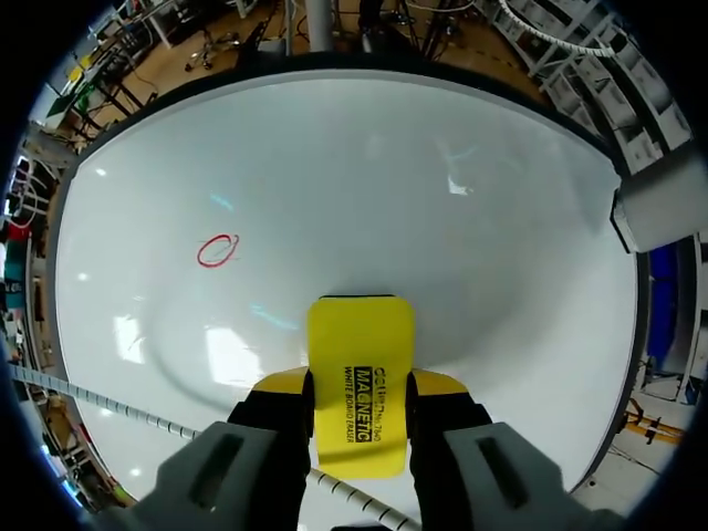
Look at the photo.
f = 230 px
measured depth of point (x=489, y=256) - 13.5 centimetres
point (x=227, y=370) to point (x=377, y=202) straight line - 14.1 centimetres
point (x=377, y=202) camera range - 13.4 centimetres
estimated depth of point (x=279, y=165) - 13.3 centimetres
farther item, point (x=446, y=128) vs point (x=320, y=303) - point (x=446, y=128)
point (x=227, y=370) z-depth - 12.2 centimetres
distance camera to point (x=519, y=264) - 13.6 centimetres
